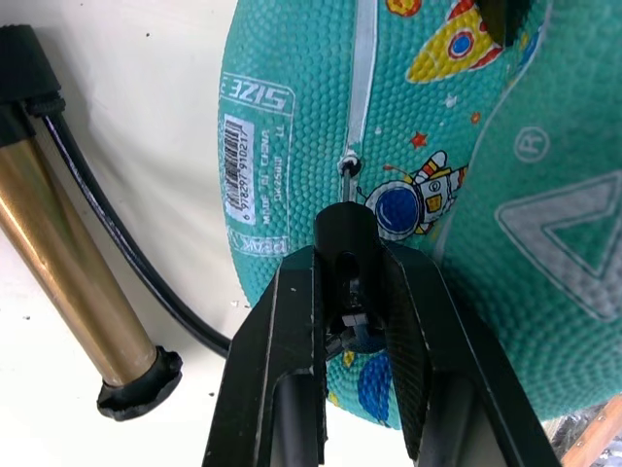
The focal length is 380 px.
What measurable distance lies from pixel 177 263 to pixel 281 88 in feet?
0.43

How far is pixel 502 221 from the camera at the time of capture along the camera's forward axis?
0.07m

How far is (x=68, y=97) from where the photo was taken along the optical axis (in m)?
0.15

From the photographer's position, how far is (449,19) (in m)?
0.09

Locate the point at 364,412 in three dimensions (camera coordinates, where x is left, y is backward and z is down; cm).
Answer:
(-1.5, -10.6, 5.1)

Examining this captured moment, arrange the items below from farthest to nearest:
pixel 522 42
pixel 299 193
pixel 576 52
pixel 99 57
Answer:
pixel 99 57
pixel 299 193
pixel 522 42
pixel 576 52

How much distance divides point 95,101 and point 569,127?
16.8 centimetres

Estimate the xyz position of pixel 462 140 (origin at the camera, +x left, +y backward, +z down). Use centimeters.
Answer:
(-4.0, -10.2, -2.4)

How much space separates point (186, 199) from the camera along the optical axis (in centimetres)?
18.6

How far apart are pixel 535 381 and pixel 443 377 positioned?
0.03 m

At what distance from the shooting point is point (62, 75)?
0.15 m

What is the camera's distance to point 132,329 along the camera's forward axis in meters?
0.19

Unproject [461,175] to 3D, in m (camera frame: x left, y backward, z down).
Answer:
(-0.041, -0.105, -0.015)

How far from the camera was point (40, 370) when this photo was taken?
0.21 m

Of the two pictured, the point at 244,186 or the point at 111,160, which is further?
the point at 111,160

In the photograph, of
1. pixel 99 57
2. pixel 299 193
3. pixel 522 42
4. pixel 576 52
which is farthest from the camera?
pixel 99 57

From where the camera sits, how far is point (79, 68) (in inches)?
5.99

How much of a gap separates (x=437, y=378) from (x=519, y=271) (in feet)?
0.08

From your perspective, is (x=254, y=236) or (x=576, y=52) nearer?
(x=576, y=52)

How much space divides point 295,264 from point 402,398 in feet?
0.11

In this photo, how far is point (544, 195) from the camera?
0.06 meters

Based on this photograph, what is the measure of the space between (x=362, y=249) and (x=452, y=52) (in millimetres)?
53
